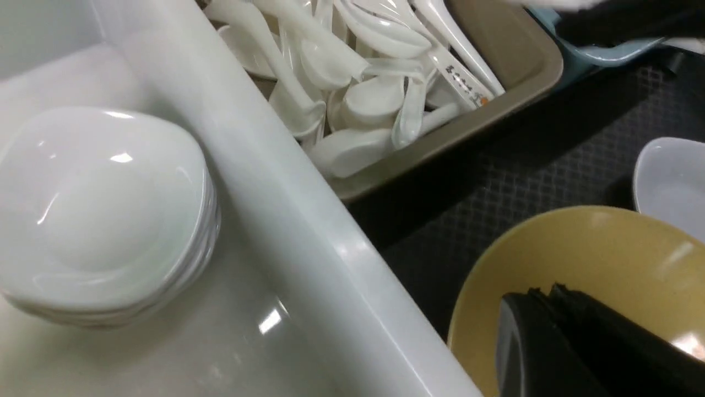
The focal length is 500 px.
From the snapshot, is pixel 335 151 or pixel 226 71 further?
pixel 335 151

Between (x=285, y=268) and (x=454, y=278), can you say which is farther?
(x=454, y=278)

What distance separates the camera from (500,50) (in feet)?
1.368

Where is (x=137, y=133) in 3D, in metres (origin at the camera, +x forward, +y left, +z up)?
(0.318, 0.138, 0.045)

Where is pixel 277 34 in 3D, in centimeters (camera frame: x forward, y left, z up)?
(38.8, 6.0, 13.2)

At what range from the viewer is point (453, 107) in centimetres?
37.6

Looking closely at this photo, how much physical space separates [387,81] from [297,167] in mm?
154

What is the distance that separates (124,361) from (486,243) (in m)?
0.276

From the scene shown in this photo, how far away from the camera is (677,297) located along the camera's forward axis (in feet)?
1.117

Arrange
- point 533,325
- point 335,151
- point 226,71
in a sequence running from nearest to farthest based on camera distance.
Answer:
point 533,325 < point 226,71 < point 335,151

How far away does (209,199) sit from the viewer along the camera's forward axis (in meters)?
0.315

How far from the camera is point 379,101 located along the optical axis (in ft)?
1.166

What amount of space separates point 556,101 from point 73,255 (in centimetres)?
41.5

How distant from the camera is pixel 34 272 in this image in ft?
0.898

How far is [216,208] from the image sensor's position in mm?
333

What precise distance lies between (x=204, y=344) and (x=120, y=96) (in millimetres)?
208

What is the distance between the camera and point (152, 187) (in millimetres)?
309

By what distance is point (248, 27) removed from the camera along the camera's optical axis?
0.380 metres

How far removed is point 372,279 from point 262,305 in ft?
0.494

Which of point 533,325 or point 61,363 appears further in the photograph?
point 61,363

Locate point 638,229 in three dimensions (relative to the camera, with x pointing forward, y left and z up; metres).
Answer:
(0.330, -0.187, -0.016)

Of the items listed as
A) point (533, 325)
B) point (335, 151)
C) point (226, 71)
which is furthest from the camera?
point (335, 151)

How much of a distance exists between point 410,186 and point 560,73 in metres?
0.140
